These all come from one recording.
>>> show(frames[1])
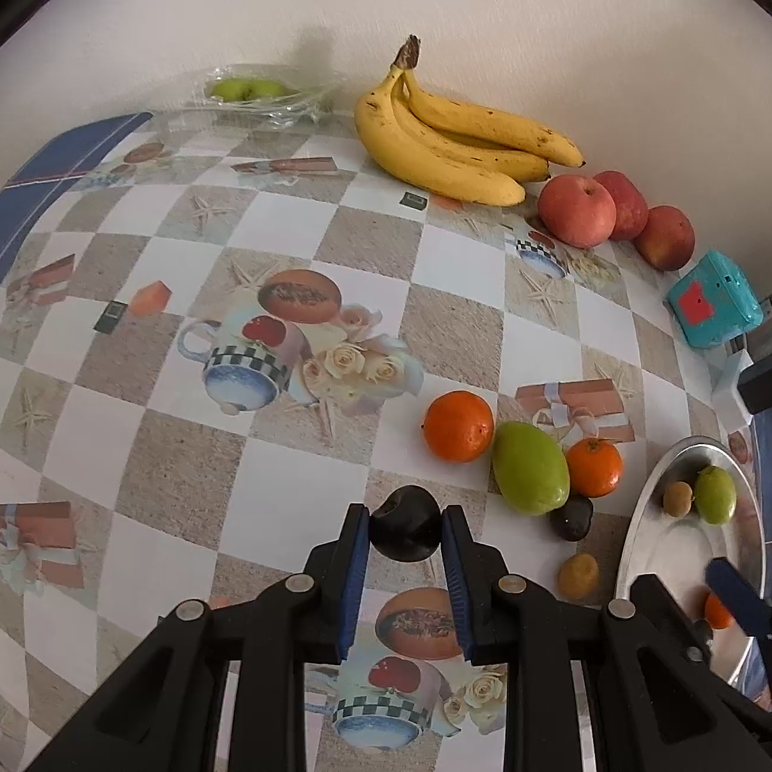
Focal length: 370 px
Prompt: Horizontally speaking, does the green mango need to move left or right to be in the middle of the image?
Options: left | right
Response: left

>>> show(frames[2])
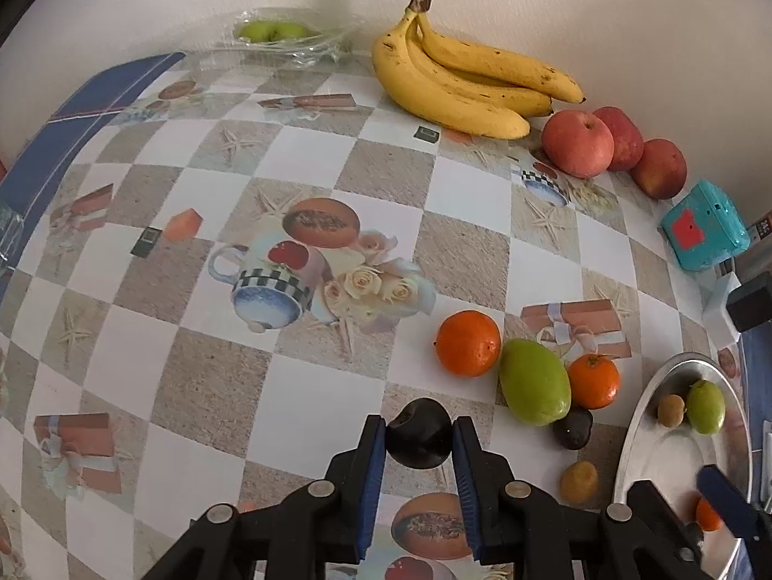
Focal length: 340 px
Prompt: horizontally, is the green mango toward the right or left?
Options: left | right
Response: right

